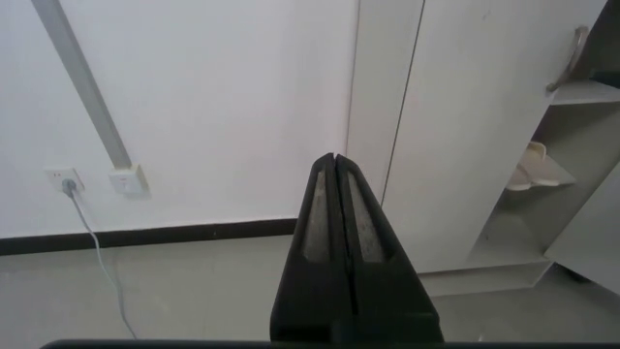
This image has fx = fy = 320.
Which is closest to the camera between the spot at (528, 333) and the spot at (535, 52)?
The spot at (535, 52) is in front.

Determine the additional camera distance of the spot at (559, 94) over the spot at (469, 92).
Approximately 0.151 m.

What's the distance from my viewpoint to the spot at (455, 78)?
It's 0.494 m away.

Hey, which is nearer the camera, the spot at (387, 57) or the spot at (533, 271)?
The spot at (387, 57), it seems.

How distant is the spot at (535, 52) from the spot at (533, 271)?
Estimated: 0.793 m.

